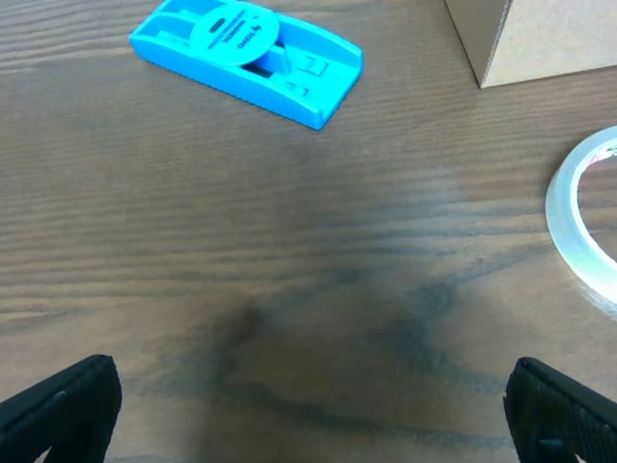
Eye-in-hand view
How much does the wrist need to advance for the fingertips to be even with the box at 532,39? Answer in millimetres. roughly 163 millimetres
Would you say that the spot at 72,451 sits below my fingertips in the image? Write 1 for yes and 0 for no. 1
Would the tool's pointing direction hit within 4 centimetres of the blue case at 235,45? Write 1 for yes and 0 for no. 0
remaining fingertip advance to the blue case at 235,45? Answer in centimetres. roughly 18.8 centimetres
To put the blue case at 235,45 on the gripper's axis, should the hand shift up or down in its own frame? up
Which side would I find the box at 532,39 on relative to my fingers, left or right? right
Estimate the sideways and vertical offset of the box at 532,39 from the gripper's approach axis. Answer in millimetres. right: 115 millimetres and up: 67 millimetres
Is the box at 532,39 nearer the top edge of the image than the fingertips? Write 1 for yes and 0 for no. 1
